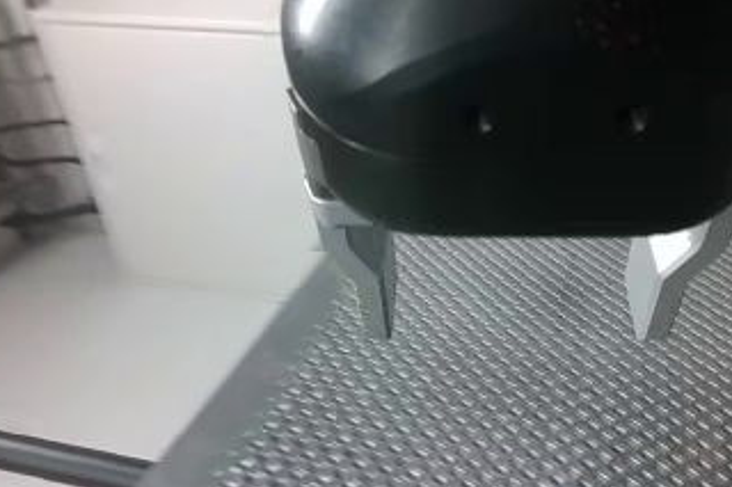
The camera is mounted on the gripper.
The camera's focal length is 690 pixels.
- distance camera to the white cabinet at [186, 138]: 64.7in.
